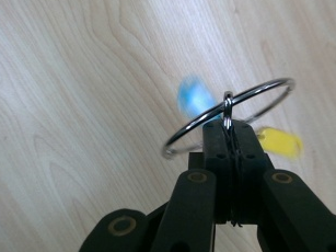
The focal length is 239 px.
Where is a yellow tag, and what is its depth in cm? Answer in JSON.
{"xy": [279, 141], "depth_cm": 22.9}
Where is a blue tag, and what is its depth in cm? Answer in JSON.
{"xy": [195, 99], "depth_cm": 21.8}
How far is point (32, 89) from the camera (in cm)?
20.6
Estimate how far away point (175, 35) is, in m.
0.210
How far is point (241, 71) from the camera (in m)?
0.219
